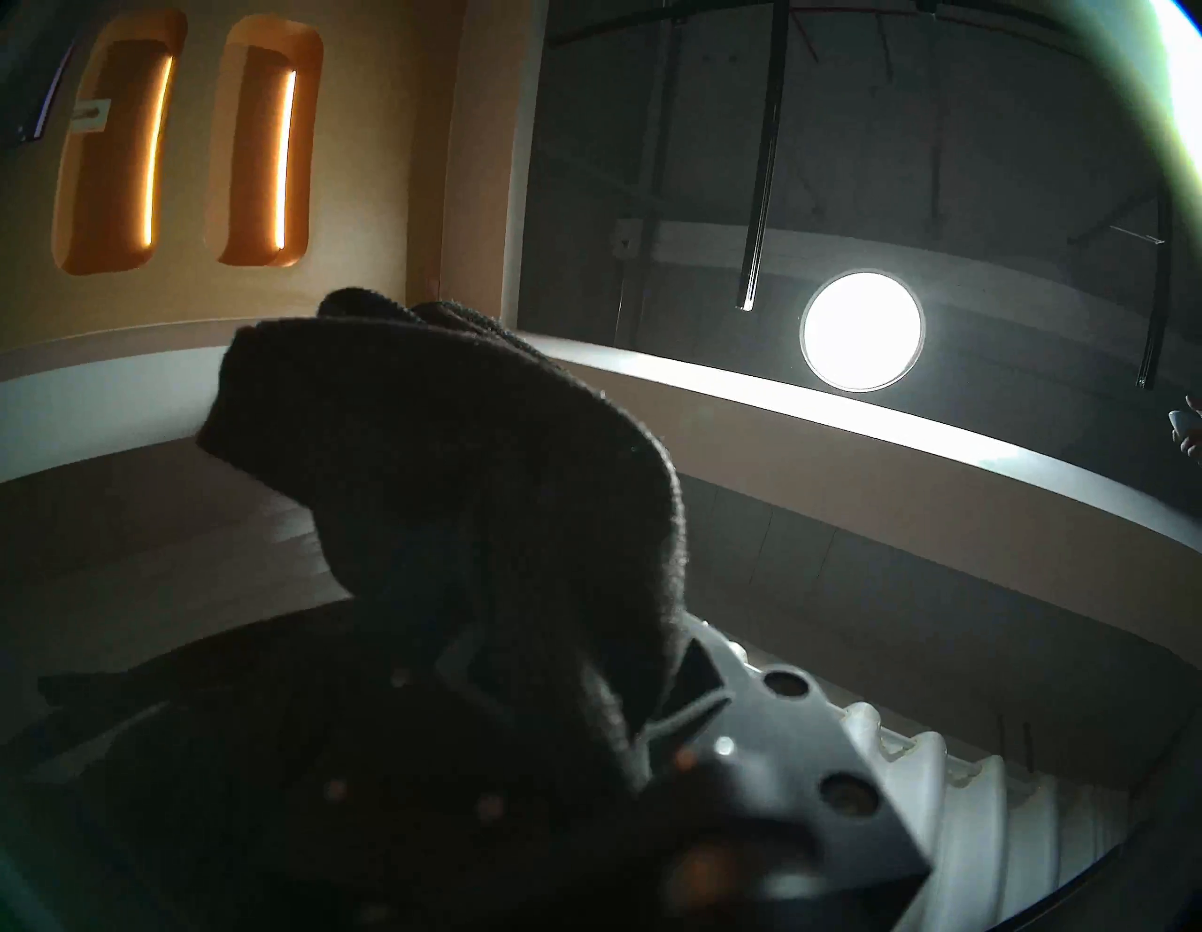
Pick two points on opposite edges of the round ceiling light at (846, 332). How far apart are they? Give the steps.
Physical size: about 43.8 cm
Edge pixels: (799, 332), (924, 332)
Size in the image = 924 - 799 = 125 px
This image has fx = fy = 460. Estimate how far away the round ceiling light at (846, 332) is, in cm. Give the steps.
Depth = focal length * physical size / size in the image = 460 * 43.8 / 125 = 161.2 cm
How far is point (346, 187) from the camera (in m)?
1.59
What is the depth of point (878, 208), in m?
2.68
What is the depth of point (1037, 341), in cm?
248.6
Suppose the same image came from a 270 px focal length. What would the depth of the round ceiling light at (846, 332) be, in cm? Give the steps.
Depth = focal length * physical size / size in the image = 270 * 43.8 / 125 = 94.6 cm
